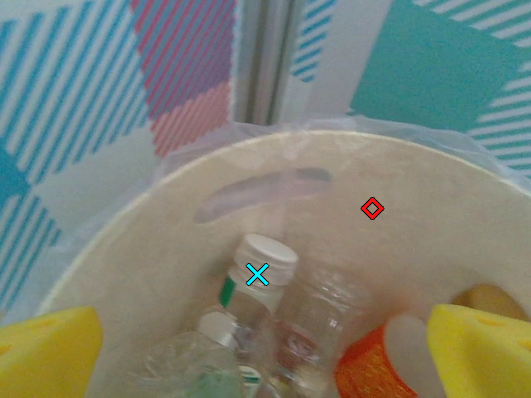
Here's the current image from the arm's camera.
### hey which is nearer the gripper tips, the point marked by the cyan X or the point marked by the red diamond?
The point marked by the cyan X

